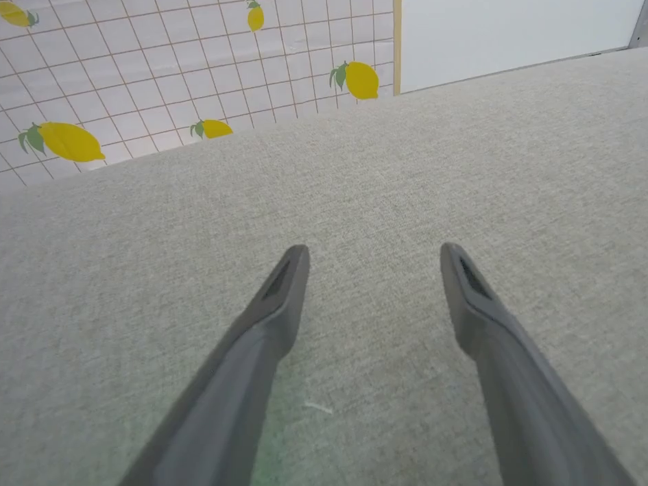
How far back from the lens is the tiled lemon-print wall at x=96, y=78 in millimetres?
Roughly 594 mm.

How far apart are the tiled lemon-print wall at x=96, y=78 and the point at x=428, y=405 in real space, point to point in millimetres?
Roughly 733 mm.

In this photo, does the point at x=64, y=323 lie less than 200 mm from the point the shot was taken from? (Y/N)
Y.

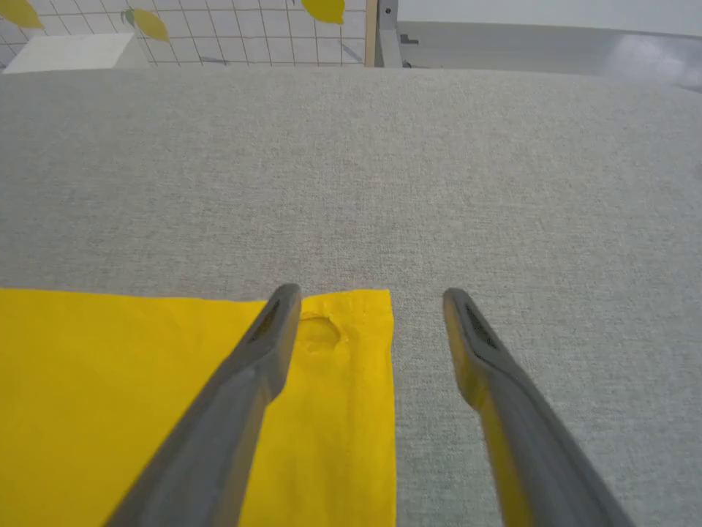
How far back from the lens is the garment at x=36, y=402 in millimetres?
Roughly 138 mm.

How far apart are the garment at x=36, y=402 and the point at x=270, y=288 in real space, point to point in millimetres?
Roughly 99 mm.

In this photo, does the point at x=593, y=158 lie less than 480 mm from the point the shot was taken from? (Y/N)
Y.

